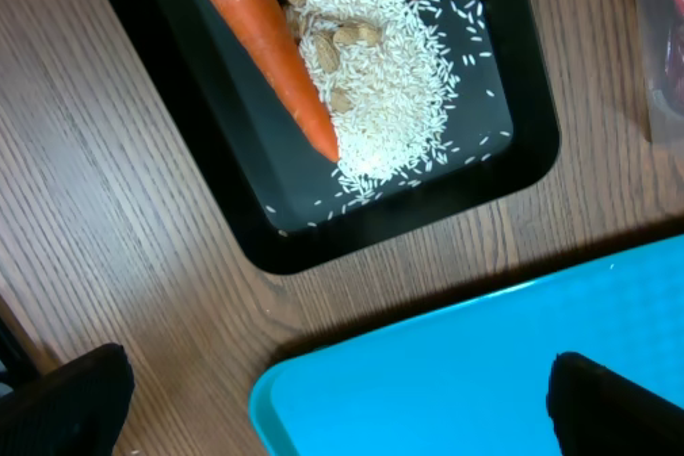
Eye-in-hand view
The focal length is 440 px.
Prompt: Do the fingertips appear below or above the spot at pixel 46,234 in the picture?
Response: Below

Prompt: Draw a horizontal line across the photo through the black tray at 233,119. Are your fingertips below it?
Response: Yes

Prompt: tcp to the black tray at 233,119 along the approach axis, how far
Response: 19 cm

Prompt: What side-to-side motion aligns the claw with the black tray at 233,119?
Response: Left by 7 cm

